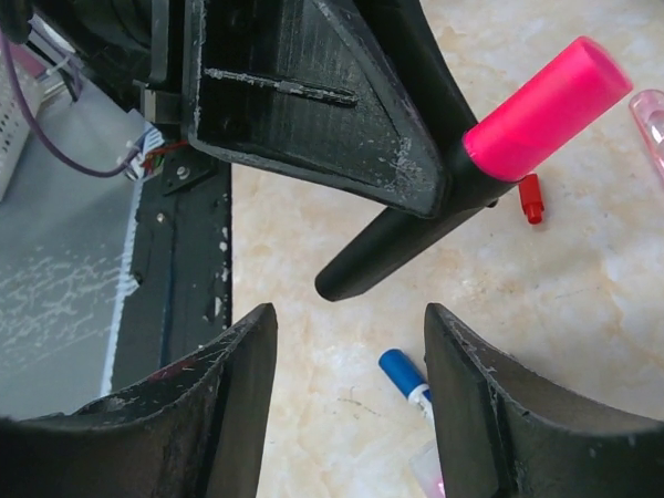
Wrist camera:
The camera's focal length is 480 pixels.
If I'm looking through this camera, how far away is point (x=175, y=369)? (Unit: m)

0.095

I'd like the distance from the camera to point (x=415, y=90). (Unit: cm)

14.1

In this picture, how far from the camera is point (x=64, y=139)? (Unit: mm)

743

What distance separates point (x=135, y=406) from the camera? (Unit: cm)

7.4

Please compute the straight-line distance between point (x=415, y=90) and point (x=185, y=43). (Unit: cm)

6.9

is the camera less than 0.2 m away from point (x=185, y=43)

Yes.

